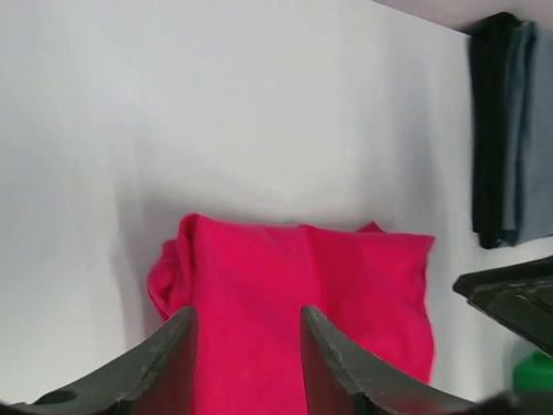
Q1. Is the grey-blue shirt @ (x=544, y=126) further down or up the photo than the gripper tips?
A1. up

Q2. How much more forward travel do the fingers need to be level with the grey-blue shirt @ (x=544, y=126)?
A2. approx. 30.2 cm

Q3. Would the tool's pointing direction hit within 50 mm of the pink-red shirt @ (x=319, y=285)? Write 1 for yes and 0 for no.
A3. 0

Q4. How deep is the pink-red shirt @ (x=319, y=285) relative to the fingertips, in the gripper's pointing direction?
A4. approx. 8.4 cm

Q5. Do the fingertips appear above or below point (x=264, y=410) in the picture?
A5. above

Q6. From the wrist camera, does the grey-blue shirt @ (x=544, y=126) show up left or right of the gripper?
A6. right

